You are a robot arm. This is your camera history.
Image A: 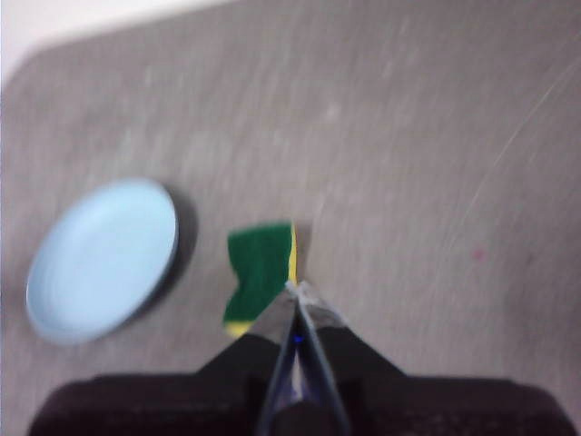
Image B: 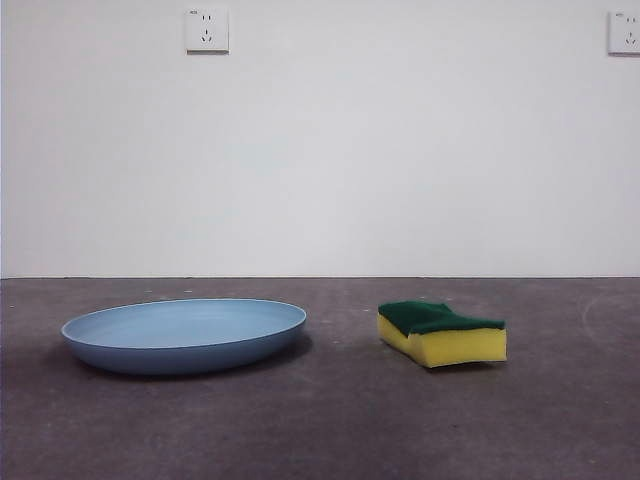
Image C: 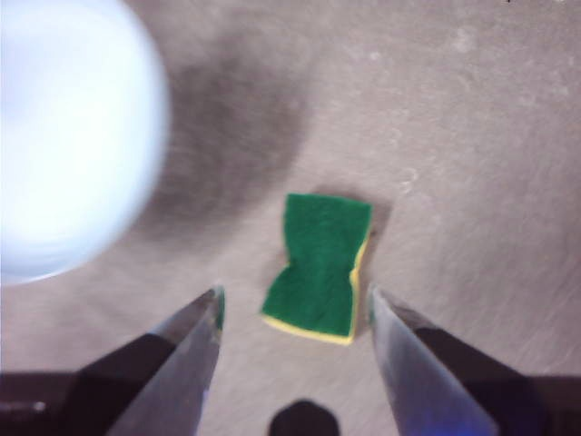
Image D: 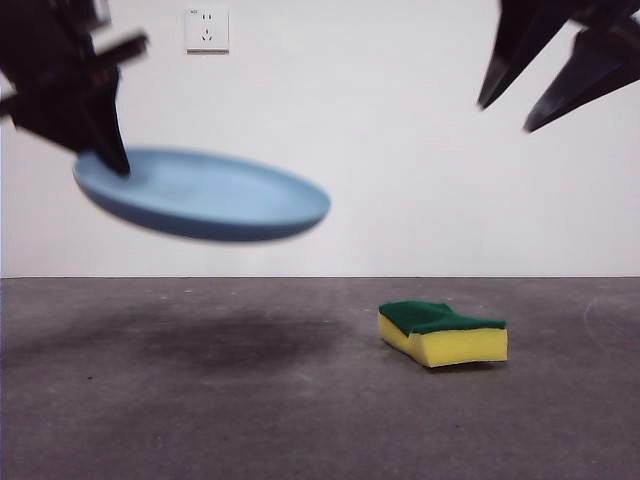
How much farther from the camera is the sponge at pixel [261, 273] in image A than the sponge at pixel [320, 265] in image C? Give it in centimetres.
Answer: 7.5 centimeters
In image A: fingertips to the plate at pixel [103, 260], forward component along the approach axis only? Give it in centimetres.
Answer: approximately 32.0 centimeters
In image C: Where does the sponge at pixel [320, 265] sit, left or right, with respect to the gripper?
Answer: right
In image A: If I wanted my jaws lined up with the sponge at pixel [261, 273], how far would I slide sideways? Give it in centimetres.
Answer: left by 3.2 centimeters
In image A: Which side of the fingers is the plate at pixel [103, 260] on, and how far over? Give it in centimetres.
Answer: left by 22.9 centimeters
